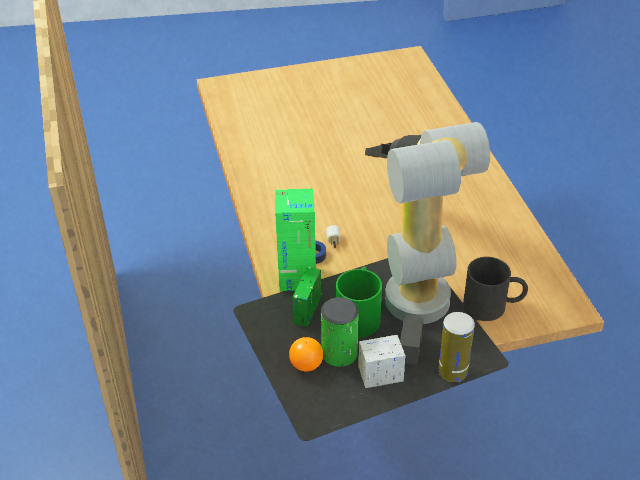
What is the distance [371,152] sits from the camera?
200.4cm

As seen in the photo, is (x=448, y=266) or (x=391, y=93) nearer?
(x=448, y=266)

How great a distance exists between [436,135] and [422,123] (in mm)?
567

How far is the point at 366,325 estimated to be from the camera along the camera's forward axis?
5.858ft

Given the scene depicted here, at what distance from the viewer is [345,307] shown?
1.695m

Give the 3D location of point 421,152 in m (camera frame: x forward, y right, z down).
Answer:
(1.648, 0.175, -0.150)

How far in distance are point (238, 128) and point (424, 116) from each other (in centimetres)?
45.5

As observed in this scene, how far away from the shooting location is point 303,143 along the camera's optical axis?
7.439 feet

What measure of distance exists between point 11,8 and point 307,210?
2.635 meters

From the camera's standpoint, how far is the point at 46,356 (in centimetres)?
261.8

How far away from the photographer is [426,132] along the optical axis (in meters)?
1.782

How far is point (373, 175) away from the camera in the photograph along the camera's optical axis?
2.173 meters

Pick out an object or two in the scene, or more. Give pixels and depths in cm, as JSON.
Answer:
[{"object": "box", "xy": [411, 338], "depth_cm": 173.7}]

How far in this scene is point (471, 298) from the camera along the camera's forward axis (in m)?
1.813

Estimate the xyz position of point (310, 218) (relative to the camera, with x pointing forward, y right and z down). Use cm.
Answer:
(177.5, -1.8, -4.0)

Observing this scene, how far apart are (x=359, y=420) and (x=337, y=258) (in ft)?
1.359

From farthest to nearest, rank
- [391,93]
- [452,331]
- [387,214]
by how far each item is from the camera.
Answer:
1. [391,93]
2. [387,214]
3. [452,331]

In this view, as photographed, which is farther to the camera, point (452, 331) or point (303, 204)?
point (303, 204)
